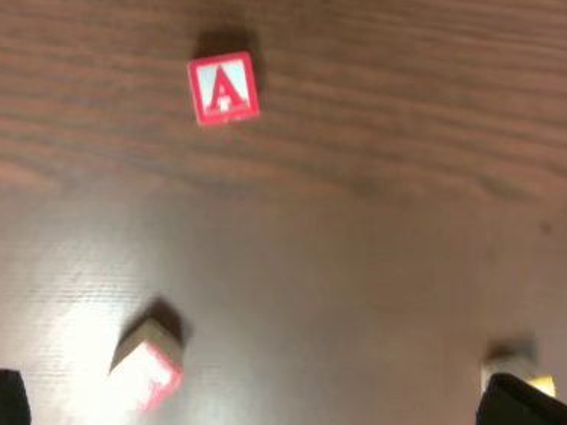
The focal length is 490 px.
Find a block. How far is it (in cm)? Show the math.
Position in the image: (219, 73)
Opposite edges: (218, 57), (229, 121)
Span in pixels = √((229 - 218)² + (121 - 57)²) = 65 px
True span ≈ 3.0 cm
Distance from the camera = focal length × true span / span in pixels = 490 × 3.0 / 65 = 22.6 cm
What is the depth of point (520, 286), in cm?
31.1
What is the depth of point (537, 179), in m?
0.296
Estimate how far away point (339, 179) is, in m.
0.280
